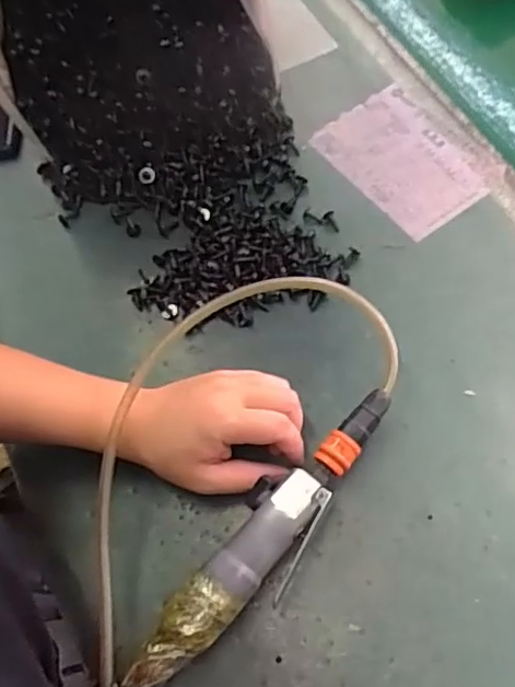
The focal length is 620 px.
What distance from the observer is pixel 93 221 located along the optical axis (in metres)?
0.675

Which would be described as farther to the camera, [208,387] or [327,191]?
[327,191]

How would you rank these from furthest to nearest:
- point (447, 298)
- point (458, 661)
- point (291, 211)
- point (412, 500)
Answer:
point (291, 211), point (447, 298), point (412, 500), point (458, 661)

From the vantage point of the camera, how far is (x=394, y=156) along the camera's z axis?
25.57 inches

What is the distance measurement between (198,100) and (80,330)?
0.861 ft

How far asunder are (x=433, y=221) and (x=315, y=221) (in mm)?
115

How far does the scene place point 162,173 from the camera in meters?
0.671

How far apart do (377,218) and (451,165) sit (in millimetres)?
102

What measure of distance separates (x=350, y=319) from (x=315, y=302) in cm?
3.7

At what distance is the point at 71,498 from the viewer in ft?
1.734

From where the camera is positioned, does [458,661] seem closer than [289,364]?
Yes

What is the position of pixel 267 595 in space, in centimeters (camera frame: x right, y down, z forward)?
(0.9, 18.8, 45.2)

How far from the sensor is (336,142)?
671 mm

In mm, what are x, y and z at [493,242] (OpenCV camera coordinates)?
(223, -94, 561)

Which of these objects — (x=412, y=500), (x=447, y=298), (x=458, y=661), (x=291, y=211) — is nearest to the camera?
(x=458, y=661)

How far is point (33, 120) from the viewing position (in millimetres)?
683

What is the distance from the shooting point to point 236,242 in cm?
60.9

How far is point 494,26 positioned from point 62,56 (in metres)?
0.583

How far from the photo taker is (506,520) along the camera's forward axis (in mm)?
445

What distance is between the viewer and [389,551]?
44.9 centimetres

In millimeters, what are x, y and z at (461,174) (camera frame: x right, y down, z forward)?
(212, -171, 625)

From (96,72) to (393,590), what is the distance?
55.8 cm

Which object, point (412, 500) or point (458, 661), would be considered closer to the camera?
point (458, 661)
